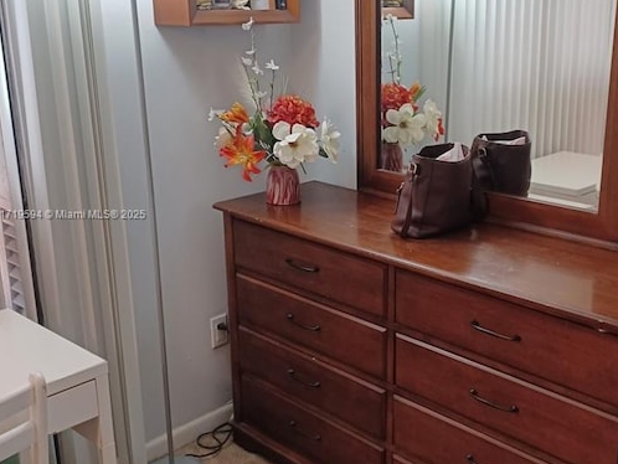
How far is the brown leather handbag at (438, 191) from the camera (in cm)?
211.7
